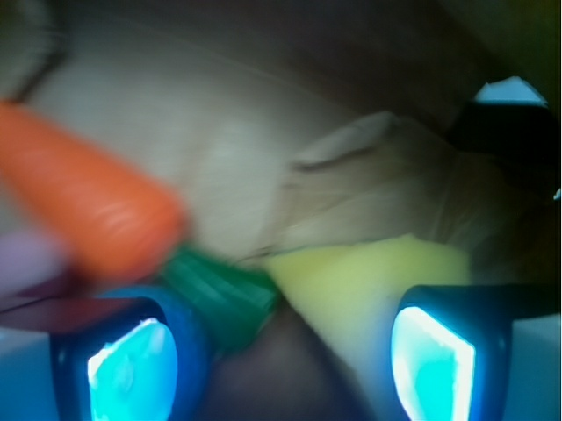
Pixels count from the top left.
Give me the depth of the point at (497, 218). The point at (497, 218) sits about 82mm away.
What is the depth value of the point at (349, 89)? Somewhere near 101mm.
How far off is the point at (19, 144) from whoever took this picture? Looks like 74mm.
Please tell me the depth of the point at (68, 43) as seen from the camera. 98mm from the camera.
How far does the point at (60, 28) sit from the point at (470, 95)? ~147mm
